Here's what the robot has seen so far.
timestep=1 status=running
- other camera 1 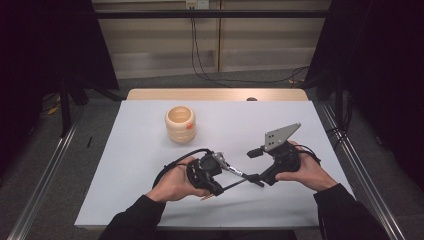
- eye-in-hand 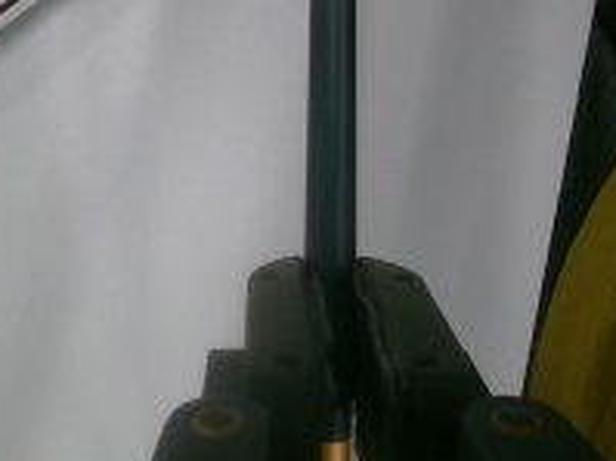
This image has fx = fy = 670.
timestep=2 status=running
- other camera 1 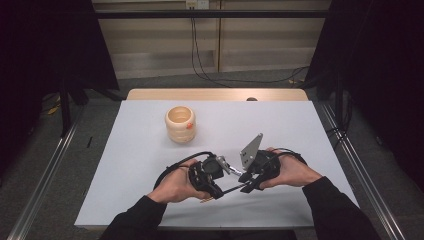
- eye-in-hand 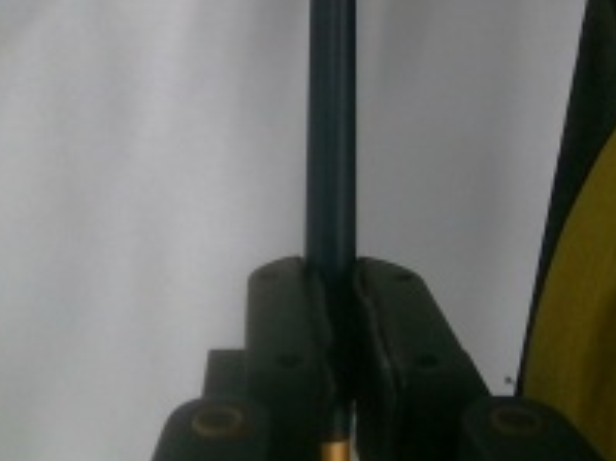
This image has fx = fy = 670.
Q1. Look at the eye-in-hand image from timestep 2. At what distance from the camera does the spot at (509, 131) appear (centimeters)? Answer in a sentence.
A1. I'd say 18.7 centimeters.

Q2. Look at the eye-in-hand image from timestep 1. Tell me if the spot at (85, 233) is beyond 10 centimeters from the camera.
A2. Yes

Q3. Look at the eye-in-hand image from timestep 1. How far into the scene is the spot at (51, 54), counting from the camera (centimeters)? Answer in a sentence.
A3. It's roughly 17.3 centimeters from the lens.

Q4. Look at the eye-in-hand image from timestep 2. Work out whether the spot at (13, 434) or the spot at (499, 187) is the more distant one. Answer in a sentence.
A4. The spot at (499, 187) is more distant.

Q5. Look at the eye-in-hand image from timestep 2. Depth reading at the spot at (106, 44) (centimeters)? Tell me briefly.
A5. Roughly 16.5 centimeters.

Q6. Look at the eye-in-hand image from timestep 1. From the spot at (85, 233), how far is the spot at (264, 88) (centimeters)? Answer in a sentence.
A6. They're about 6.3 centimeters apart.

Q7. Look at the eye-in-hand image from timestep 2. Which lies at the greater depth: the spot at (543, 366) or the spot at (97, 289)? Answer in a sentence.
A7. I think the spot at (543, 366).

